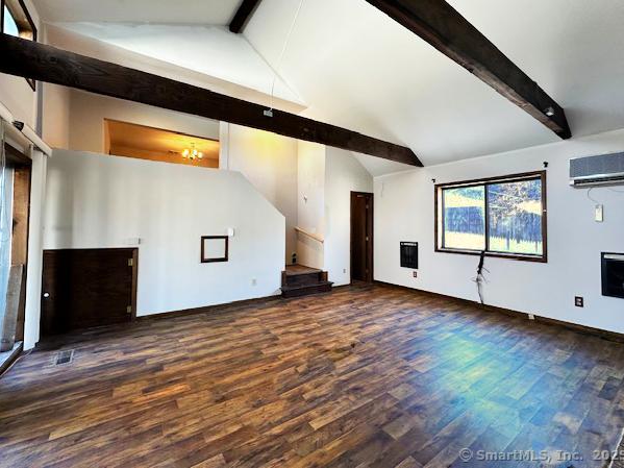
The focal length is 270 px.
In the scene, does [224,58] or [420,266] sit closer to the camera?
[224,58]

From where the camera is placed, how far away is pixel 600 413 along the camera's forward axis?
7.07 feet

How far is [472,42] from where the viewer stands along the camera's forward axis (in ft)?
6.96

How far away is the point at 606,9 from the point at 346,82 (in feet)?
9.91

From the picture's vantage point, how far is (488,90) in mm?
3637

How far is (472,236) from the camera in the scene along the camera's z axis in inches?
204

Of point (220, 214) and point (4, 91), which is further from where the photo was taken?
point (220, 214)

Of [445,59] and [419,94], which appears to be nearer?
[445,59]

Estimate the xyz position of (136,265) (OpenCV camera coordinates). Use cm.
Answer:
(-267, 48, 405)

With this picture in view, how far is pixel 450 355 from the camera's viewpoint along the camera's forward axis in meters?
3.11

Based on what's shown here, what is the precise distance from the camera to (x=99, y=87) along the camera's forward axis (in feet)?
8.67

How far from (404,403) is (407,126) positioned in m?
4.38

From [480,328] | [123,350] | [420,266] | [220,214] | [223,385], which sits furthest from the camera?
[420,266]

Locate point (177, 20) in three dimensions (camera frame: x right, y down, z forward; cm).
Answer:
(-217, -344, 430)

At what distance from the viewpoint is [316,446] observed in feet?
5.79

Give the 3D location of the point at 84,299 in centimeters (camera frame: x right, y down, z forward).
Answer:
(-319, 92, 372)

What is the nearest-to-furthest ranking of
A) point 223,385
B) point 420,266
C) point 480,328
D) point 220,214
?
point 223,385, point 480,328, point 220,214, point 420,266

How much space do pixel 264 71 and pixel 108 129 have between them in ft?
12.1

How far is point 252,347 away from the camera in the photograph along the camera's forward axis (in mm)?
3236

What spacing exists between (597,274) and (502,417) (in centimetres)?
307

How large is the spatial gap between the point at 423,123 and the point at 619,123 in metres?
2.38

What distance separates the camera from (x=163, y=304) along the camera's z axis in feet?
13.9

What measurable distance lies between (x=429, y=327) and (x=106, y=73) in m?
4.99
